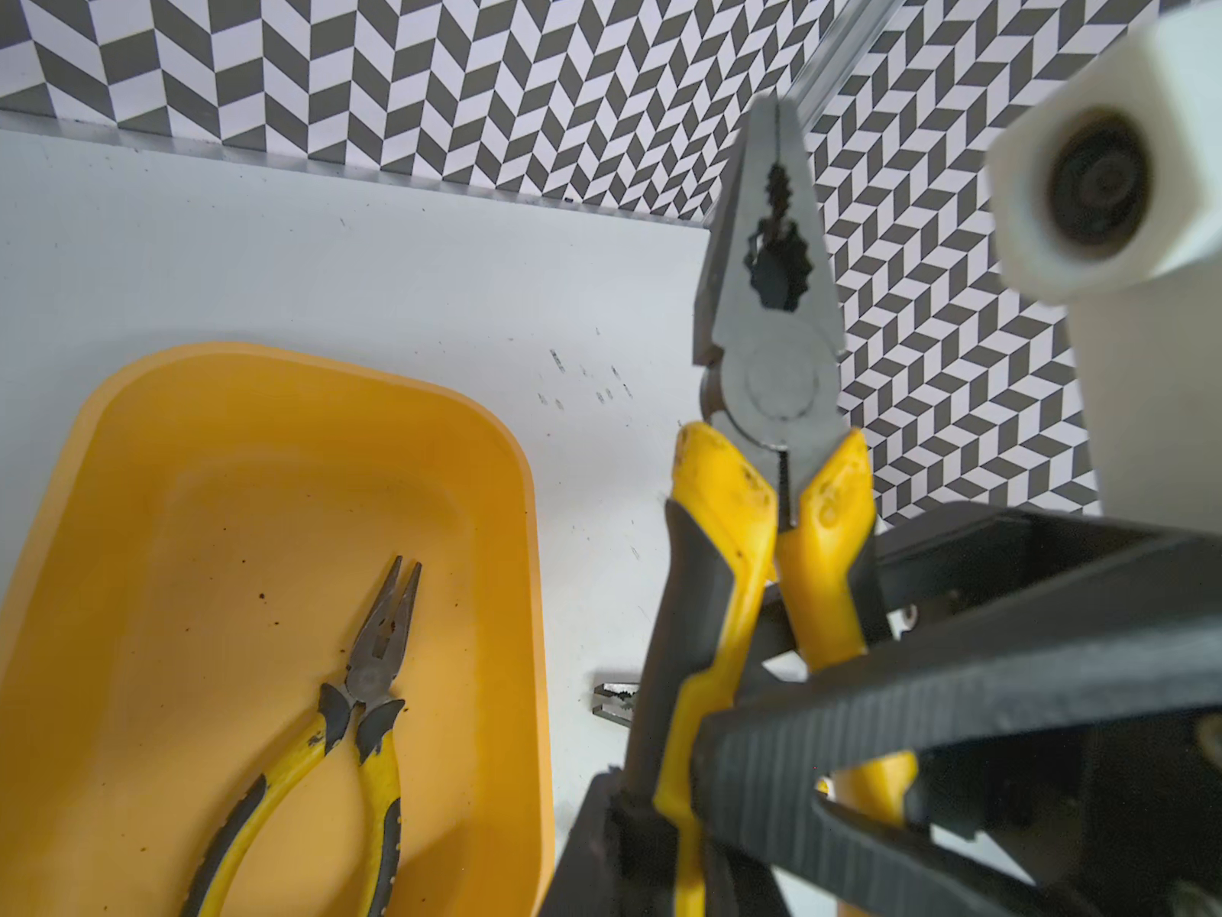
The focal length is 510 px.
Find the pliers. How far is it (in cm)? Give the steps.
Position in the image: (772, 504)
Edge pixels: (670, 498), (873, 529)
Size in the image = √((873 − 670)² + (529 − 498)²) = 205 px
Physical size ≈ 3.5 cm
Depth = focal length × physical size / size in the image = 510 × 3.5 / 205 = 8.7 cm
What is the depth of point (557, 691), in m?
0.315
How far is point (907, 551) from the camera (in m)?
0.111
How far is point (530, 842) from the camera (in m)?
0.215
